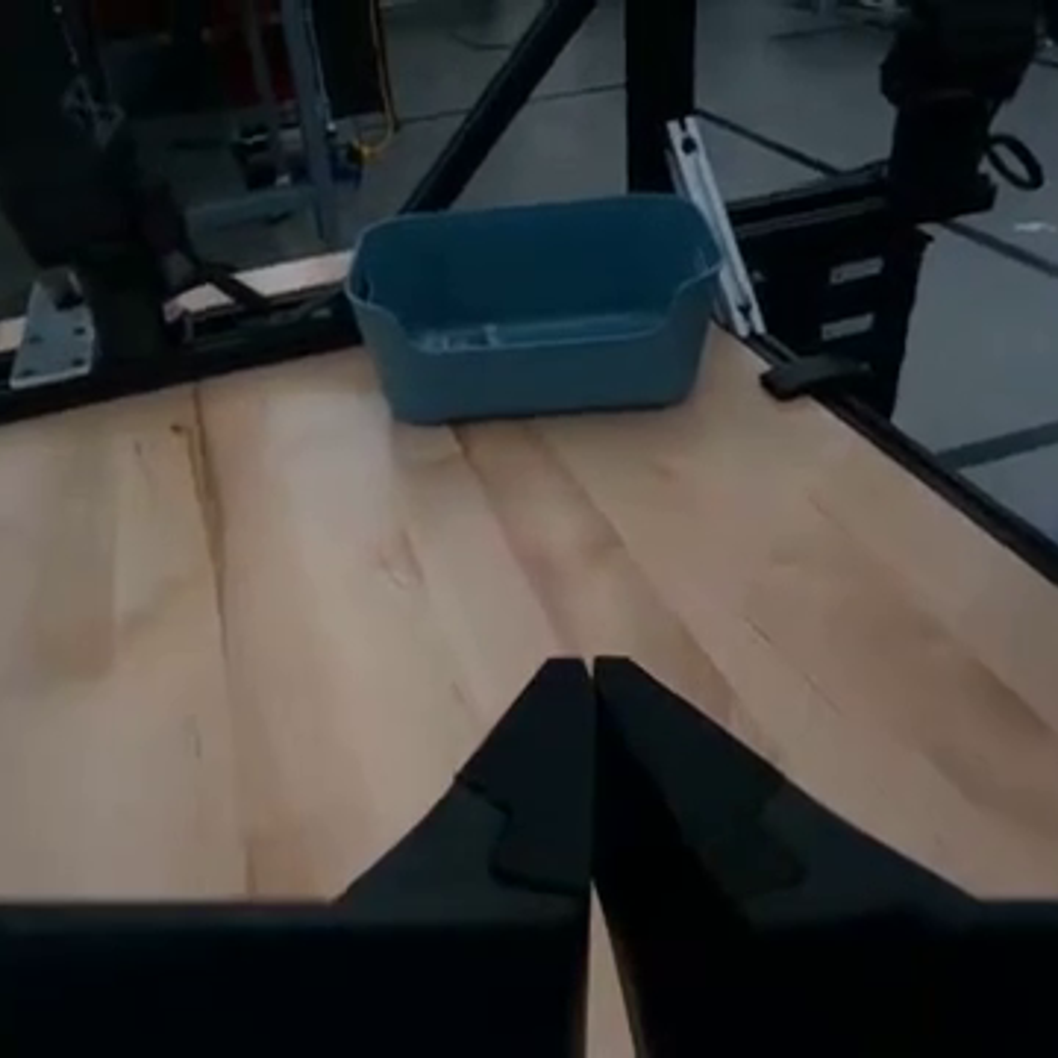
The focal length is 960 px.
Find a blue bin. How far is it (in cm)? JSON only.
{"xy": [530, 307], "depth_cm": 60.8}
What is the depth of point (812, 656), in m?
0.37
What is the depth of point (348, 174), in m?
3.38
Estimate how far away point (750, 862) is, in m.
0.06
